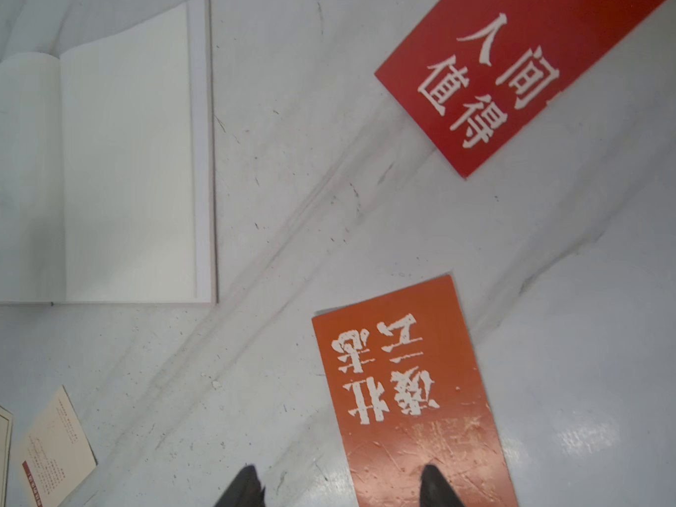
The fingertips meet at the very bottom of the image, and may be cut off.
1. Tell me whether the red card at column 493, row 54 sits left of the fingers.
no
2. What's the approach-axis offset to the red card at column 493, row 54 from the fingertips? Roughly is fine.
~18 centimeters
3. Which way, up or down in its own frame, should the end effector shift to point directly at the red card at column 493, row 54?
up
